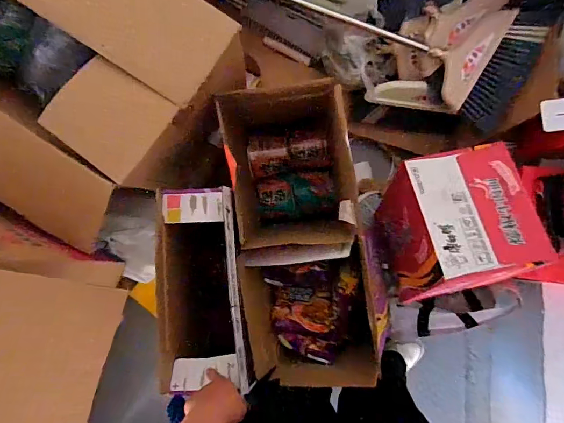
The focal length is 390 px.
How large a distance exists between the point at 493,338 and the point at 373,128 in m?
0.69

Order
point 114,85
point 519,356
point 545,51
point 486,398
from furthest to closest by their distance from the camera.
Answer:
point 486,398 → point 519,356 → point 545,51 → point 114,85

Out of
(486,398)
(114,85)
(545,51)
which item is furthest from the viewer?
(486,398)

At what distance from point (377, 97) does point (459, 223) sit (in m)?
0.42

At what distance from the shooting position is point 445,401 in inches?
48.32

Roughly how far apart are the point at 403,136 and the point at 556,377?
69.9 cm

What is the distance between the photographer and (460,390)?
120.4 centimetres

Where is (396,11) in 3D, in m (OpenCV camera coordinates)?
(0.286, -0.502, 0.987)

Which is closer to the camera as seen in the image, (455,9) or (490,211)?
(490,211)

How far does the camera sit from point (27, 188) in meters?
0.77

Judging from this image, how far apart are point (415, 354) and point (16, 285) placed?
3.277 feet

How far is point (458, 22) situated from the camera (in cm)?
96.9

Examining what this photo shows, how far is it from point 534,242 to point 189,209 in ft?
2.16

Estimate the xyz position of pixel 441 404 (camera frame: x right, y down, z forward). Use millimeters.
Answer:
(475, 577, 1234)

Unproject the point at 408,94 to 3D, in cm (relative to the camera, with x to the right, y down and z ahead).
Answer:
(33.0, -30.7, 104.5)

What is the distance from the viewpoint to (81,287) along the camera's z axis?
73.2cm

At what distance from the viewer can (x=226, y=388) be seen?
603 mm

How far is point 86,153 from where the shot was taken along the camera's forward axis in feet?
2.30

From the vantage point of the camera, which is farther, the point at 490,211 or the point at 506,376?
the point at 506,376

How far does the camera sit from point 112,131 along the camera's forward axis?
2.327ft

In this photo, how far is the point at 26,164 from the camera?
770 mm

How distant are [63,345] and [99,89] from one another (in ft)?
1.60

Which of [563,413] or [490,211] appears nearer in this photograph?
[490,211]
